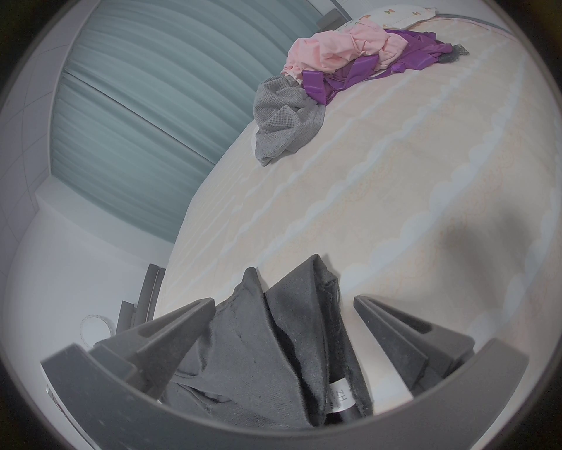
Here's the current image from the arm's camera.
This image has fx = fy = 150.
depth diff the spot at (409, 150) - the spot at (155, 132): -95 centimetres.
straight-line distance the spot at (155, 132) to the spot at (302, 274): 179 centimetres.
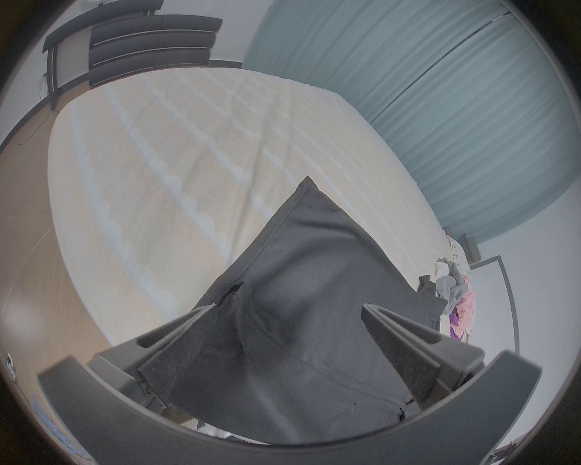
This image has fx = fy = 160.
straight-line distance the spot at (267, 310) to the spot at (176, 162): 20 centimetres.
